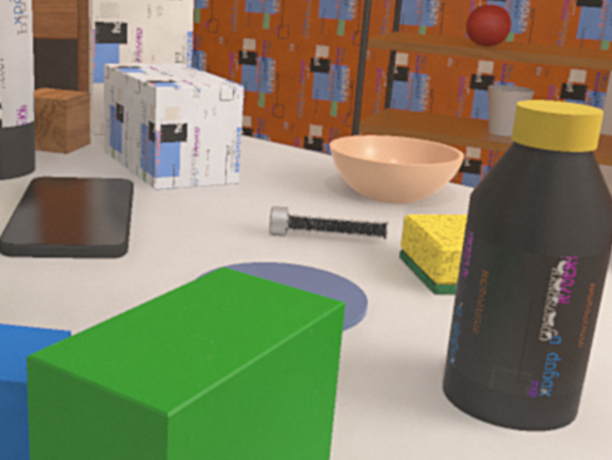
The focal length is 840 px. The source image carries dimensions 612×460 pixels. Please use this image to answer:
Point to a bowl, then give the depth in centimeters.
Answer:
(394, 176), 59.2 centimeters

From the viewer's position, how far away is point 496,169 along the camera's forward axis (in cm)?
32.1

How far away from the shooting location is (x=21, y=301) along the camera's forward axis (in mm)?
401

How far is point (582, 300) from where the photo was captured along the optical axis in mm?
313

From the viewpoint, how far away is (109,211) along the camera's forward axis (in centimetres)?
52.5

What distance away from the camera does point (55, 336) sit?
28.1cm

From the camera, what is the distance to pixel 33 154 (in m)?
0.629

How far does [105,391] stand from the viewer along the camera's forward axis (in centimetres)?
20.5

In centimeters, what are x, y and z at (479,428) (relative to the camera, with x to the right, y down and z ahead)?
(6.6, 7.6, 32.6)

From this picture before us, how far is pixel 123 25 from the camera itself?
752 mm
